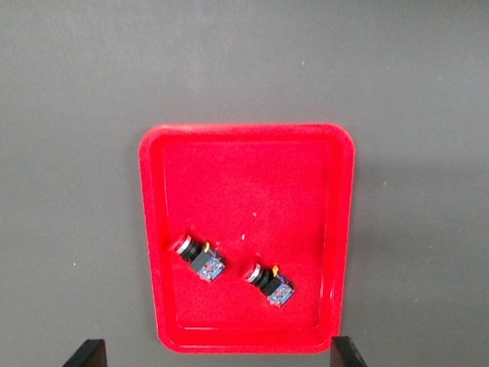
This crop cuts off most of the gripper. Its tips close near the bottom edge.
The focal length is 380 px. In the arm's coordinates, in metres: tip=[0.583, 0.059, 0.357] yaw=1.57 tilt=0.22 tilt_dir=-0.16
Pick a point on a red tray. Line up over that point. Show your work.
Red tray: at (262, 191)
Where the gripper would land: (245, 182)
Gap right in the picture ≈ 0.023 m
Gap up in the picture ≈ -0.012 m
Picture right, in the arm's axes = (cos(yaw), sin(yaw)) = (cos(1.57), sin(1.57)) = (0.001, 1.000)
Picture up, in the arm's axes = (-sin(yaw), cos(yaw)) = (-1.000, 0.001)
Move = gap right × picture right + gap up × picture up = 0.023 × (0.001, 1.000) + (-0.012) × (-1.000, 0.001) = (0.012, 0.023) m
New position = tip + move = (0.583, 0.059) + (0.012, 0.023) = (0.595, 0.082) m
Distance to move = √(0.012² + 0.023²) = 0.026 m
Lined up before the move (within 0.02 m)? 0.026 ≥ 0.02, so no
